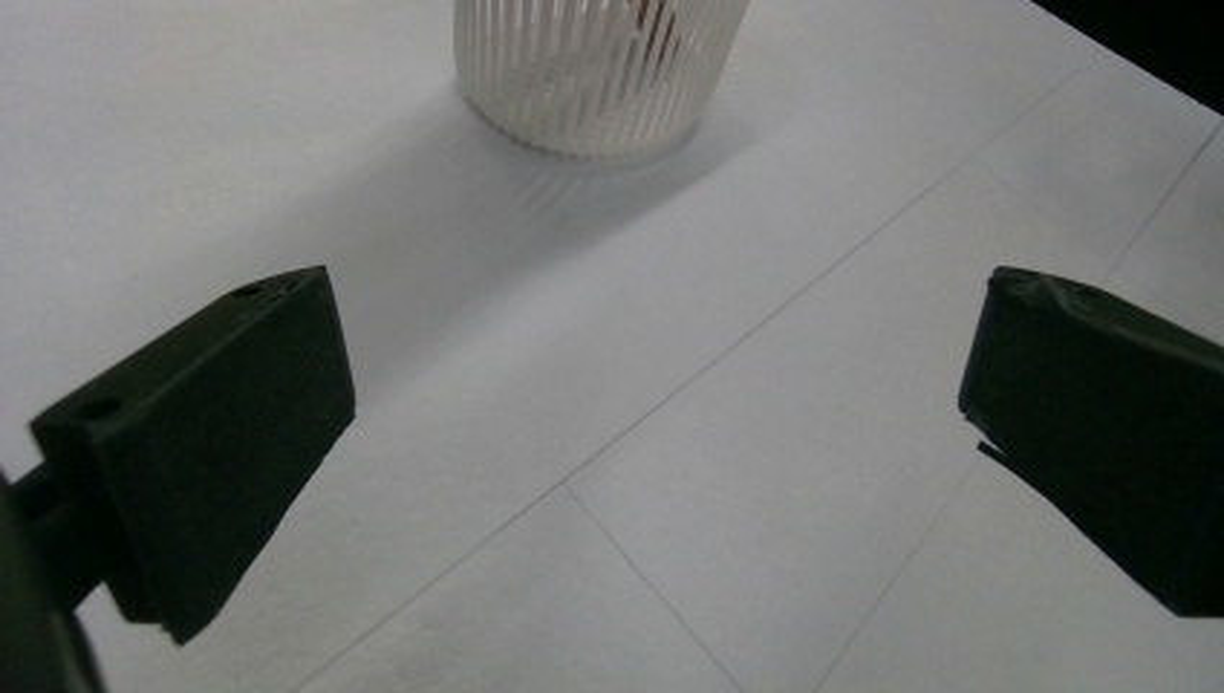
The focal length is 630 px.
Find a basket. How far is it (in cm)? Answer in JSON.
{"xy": [596, 70], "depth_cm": 23.6}
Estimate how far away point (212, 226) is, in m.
0.215
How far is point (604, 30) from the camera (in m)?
0.221
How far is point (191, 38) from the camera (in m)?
0.262
